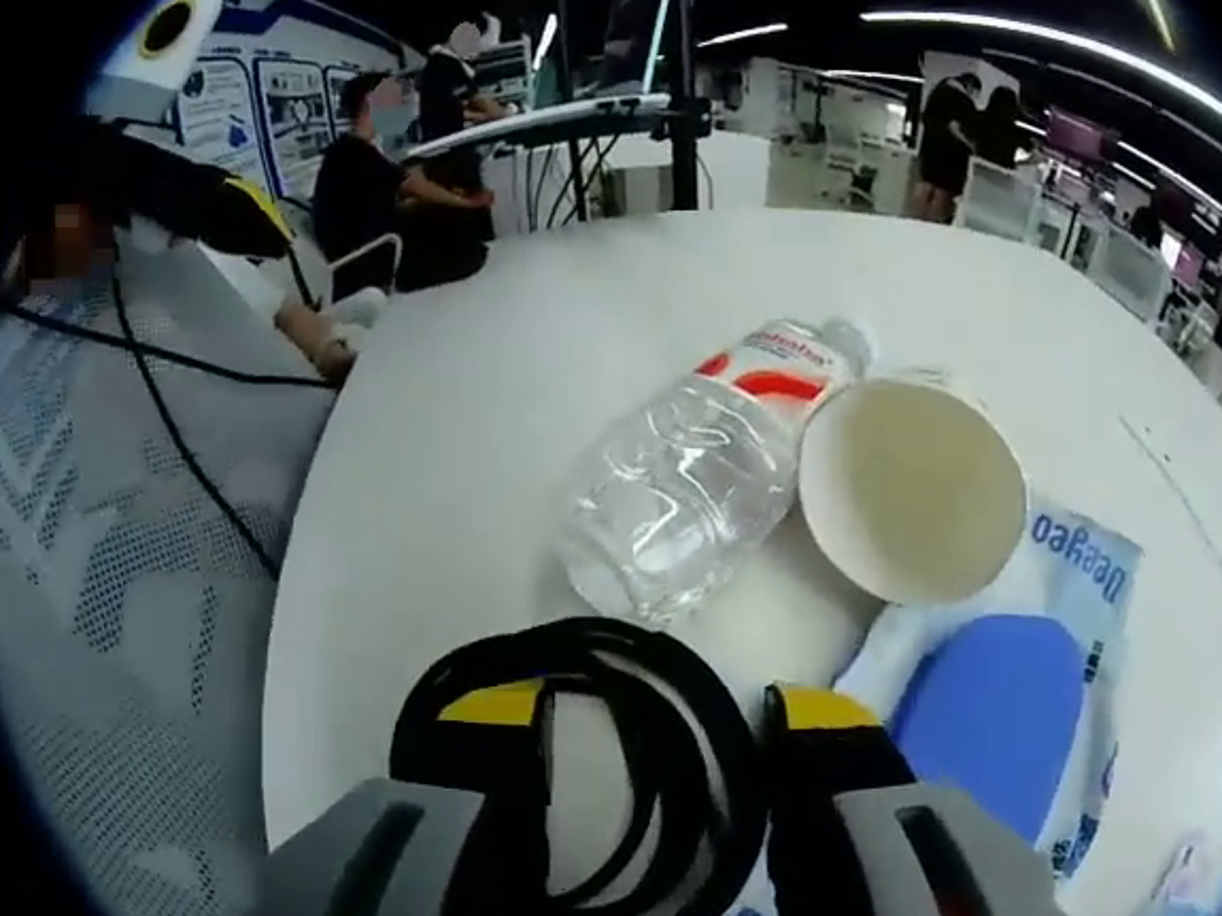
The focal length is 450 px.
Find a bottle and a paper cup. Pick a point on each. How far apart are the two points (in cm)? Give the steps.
Bottle: pixel (687, 481), depth ~ 12.6 cm
Paper cup: pixel (914, 494), depth ~ 11.3 cm
Difference in the image plane ~ 6.5 cm
Depth difference = 12.6 - 11.3 = 1.3 cm
Total distance = sqrt(difference in the image plane**2 + depth difference**2) = sqrt(6.5**2 + 1.3**2) = 6.6 cm
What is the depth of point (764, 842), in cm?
8.6
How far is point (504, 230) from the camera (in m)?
1.452
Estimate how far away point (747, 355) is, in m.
0.146
